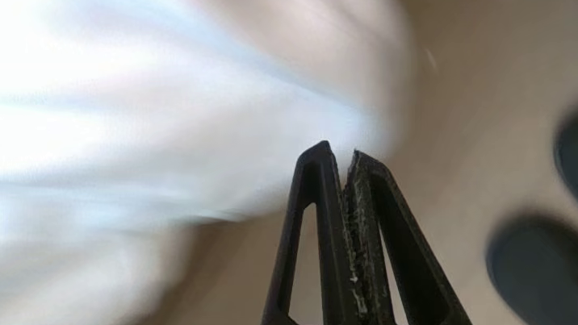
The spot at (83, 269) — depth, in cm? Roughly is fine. I'd say 29 centimetres.
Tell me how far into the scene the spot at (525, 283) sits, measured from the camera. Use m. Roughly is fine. The camera is 0.54 metres from the spot at (525, 283).
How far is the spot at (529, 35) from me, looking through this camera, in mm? About 565 millimetres from the camera.
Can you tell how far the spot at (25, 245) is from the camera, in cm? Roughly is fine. The spot at (25, 245) sits about 26 centimetres away.
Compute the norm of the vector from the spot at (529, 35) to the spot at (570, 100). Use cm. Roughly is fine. Close to 8 centimetres.
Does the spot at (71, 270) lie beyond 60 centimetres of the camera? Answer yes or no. No.
